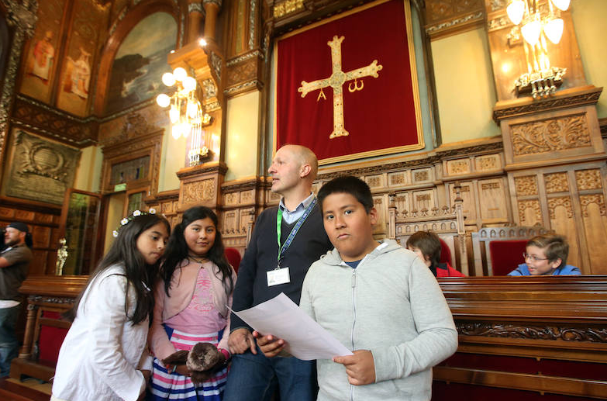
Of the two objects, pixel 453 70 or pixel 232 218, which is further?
pixel 232 218

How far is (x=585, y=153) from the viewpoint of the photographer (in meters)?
3.18

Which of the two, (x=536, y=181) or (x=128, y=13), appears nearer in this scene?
(x=536, y=181)

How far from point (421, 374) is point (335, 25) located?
226 inches

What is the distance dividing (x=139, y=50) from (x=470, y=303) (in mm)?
8746

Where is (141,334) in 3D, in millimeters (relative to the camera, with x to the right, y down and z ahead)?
(-675, 558, 1265)

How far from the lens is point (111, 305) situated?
1194 mm

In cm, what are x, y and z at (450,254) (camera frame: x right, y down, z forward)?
(152, 56, 324)

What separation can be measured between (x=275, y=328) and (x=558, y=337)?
957 millimetres

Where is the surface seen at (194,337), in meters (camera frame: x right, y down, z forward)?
(-0.49, 0.62, 1.37)

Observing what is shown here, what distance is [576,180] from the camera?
10.4 ft

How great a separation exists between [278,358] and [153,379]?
23.3 inches

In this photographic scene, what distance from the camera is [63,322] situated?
89.3 inches

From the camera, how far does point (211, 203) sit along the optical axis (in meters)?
5.16

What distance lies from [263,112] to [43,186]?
5.26 metres

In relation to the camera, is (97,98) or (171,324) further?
(97,98)

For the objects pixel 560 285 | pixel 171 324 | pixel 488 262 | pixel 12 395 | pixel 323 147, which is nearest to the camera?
pixel 560 285

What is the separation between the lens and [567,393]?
1.01 m

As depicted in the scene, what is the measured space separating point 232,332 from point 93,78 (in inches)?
353

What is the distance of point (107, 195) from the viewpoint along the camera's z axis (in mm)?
7060

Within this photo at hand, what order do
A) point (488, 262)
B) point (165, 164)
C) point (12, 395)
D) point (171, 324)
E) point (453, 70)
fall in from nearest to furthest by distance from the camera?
1. point (171, 324)
2. point (12, 395)
3. point (488, 262)
4. point (453, 70)
5. point (165, 164)

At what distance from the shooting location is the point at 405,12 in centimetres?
486

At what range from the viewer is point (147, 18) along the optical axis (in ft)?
25.2
